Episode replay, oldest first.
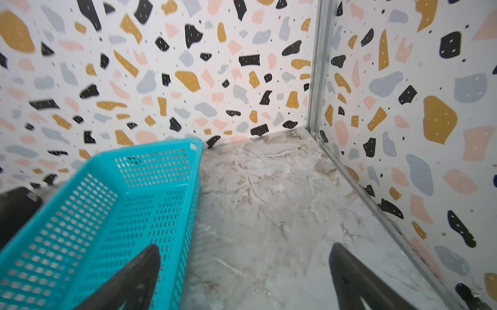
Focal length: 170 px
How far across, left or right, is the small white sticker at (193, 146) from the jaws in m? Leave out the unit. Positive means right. -0.114
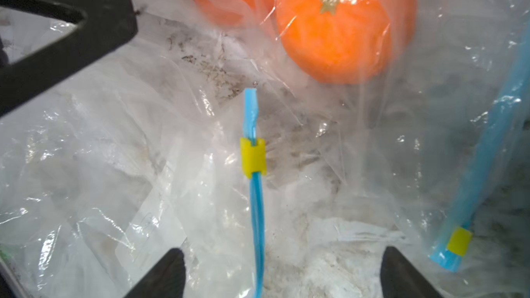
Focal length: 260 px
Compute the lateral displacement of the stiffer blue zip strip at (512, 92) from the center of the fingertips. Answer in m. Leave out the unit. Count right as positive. 0.135
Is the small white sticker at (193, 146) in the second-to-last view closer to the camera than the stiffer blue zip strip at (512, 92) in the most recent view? no
